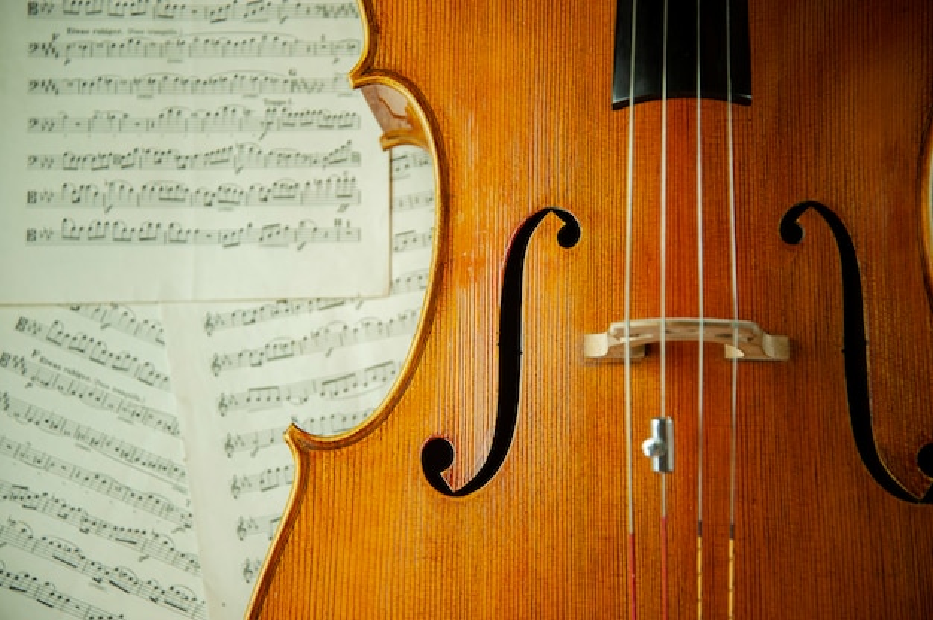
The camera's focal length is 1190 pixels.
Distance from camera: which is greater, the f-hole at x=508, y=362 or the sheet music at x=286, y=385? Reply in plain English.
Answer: Of the f-hole at x=508, y=362 and the sheet music at x=286, y=385, the one sitting further away is the sheet music.
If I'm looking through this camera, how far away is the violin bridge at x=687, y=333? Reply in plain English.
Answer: Looking through the camera, the violin bridge at x=687, y=333 is about 19.3 inches away.
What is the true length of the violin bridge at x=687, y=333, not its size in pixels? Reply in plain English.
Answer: In real life, the violin bridge at x=687, y=333 is about 3.4 inches long.
